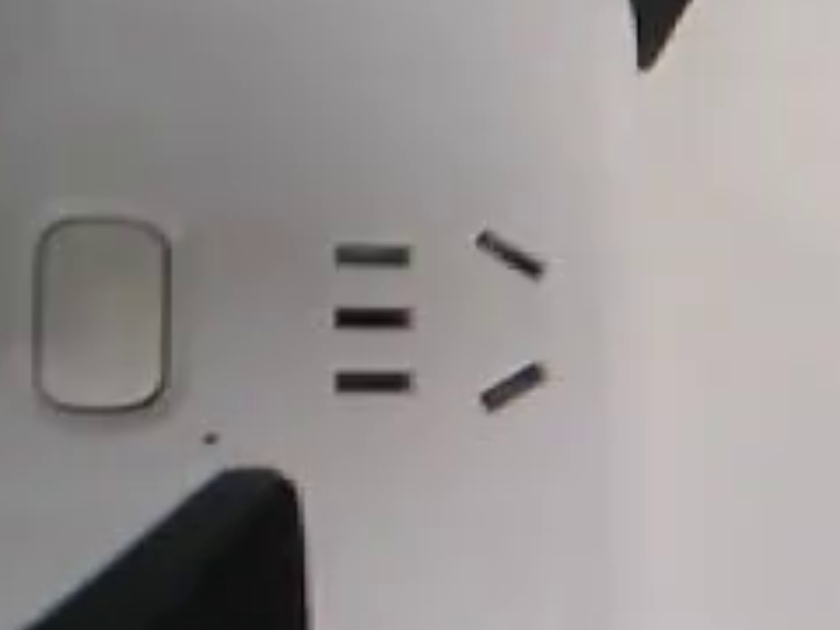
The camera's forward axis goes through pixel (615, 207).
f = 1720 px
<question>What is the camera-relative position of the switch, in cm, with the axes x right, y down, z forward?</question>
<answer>[-4.7, 0.6, 15.9]</answer>
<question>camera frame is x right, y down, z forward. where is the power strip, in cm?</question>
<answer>[-3.2, -0.6, 16.7]</answer>
